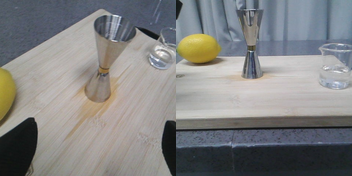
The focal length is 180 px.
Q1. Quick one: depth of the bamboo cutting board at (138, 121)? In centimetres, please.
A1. 25.7cm

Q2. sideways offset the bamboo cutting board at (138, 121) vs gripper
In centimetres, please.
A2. 5.4cm to the right

